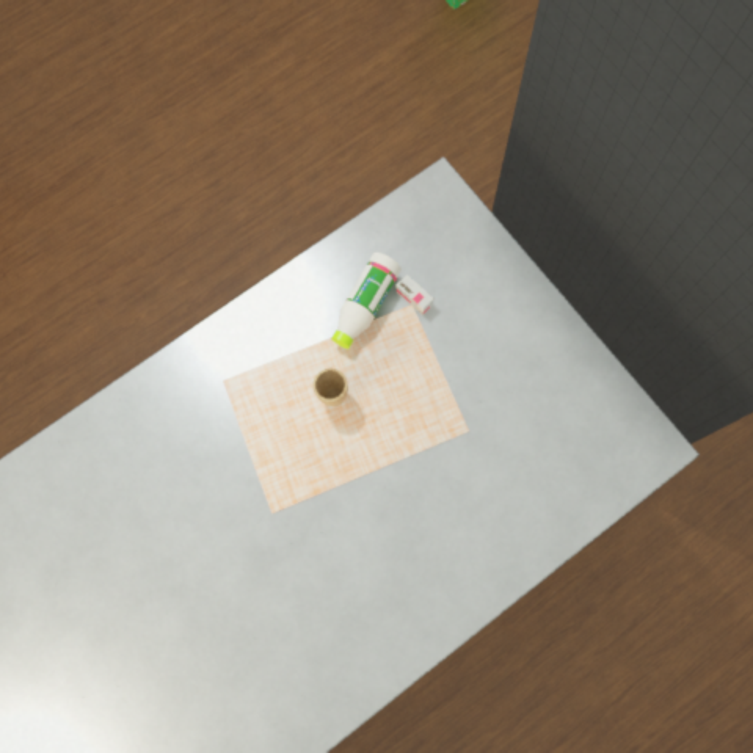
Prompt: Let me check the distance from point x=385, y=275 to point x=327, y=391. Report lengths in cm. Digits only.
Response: 18

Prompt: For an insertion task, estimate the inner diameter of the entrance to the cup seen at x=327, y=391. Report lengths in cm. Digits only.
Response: 4

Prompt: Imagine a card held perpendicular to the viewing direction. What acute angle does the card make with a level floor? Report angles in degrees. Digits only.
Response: 15

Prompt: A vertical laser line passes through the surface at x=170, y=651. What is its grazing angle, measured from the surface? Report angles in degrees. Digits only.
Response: 90

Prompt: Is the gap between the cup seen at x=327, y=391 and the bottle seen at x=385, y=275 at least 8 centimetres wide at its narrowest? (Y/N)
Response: N

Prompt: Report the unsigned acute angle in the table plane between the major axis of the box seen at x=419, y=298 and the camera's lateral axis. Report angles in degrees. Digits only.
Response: 44

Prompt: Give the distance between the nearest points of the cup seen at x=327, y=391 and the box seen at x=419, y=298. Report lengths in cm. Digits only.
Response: 15

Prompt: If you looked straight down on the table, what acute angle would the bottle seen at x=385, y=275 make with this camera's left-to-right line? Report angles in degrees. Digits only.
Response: 61

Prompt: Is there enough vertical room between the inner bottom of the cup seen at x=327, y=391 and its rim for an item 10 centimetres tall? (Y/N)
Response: N

